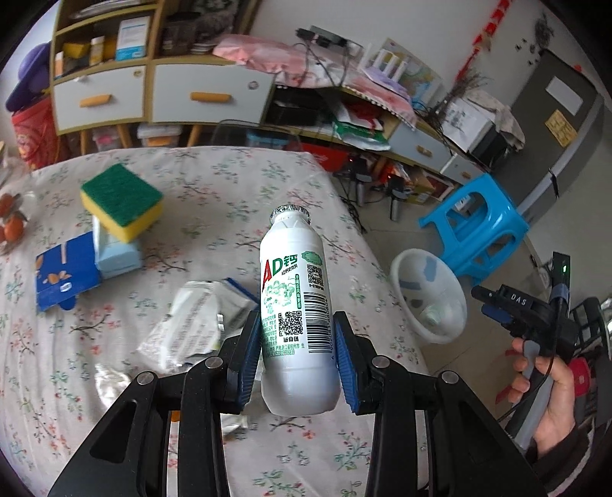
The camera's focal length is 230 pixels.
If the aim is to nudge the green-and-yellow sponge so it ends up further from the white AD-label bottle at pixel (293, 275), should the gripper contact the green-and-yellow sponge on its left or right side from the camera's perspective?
right
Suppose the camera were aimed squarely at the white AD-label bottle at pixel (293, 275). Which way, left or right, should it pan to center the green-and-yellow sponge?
left
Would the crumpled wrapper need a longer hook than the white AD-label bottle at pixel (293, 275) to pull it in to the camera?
yes
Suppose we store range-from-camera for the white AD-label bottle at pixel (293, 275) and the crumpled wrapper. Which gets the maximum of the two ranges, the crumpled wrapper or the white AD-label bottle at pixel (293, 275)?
the crumpled wrapper
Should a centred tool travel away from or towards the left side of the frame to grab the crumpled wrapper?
towards
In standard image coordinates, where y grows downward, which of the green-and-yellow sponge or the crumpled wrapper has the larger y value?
the crumpled wrapper
